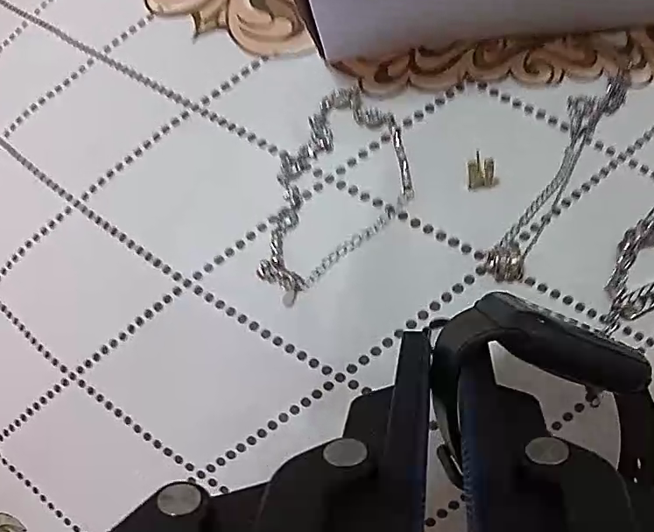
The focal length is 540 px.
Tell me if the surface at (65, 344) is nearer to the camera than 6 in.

no

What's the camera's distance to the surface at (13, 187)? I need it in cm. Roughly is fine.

21 cm

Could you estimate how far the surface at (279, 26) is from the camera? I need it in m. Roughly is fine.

0.20 m

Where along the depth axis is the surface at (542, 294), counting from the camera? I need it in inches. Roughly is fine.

7 in

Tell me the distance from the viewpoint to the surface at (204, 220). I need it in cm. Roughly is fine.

19 cm

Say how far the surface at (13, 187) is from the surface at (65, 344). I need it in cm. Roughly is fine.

8 cm

